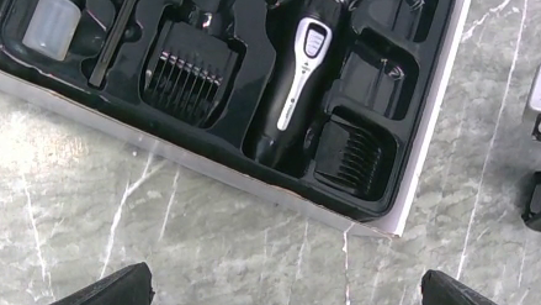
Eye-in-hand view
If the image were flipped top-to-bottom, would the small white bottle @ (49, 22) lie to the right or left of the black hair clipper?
left

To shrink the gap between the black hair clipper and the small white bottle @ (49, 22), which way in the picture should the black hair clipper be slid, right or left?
left

